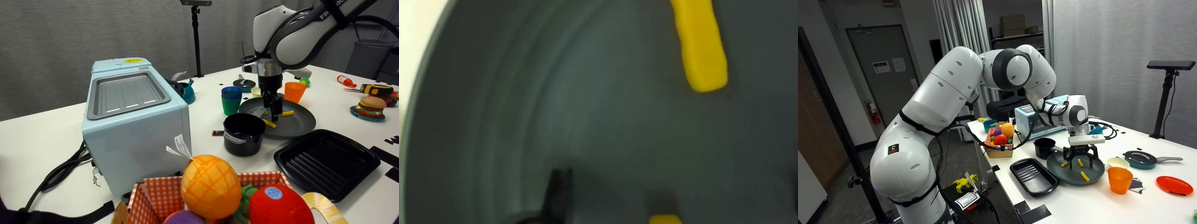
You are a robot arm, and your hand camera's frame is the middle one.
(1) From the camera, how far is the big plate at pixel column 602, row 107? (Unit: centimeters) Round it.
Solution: 17
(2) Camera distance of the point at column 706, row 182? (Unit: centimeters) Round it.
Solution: 17
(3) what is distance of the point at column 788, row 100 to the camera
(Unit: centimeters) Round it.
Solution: 17
